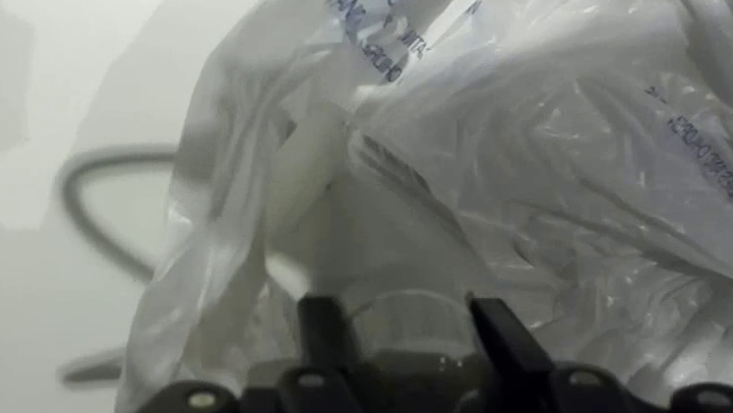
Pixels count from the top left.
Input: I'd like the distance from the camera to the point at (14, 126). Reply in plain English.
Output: The point at (14, 126) appears at a camera distance of 26.5cm.
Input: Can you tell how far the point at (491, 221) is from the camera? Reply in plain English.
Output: The distance between the lens and the point at (491, 221) is 28.7cm.
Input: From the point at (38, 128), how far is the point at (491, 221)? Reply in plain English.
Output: The point at (38, 128) and the point at (491, 221) sit about 17.3cm from each other.
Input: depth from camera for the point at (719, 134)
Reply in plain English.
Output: The z-distance from the camera to the point at (719, 134) is 28.1cm.
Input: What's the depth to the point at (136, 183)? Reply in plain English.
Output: The camera is separated from the point at (136, 183) by 27.8cm.
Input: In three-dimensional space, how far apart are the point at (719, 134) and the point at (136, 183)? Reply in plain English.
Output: The distance separating the point at (719, 134) and the point at (136, 183) is roughly 21.0cm.
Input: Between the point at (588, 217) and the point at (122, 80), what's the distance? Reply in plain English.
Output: In the real scene, the point at (588, 217) and the point at (122, 80) are separated by 17.7cm, point to point.
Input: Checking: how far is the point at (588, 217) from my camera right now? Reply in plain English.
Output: Seen from the camera, the point at (588, 217) lies at a depth of 28.7cm.
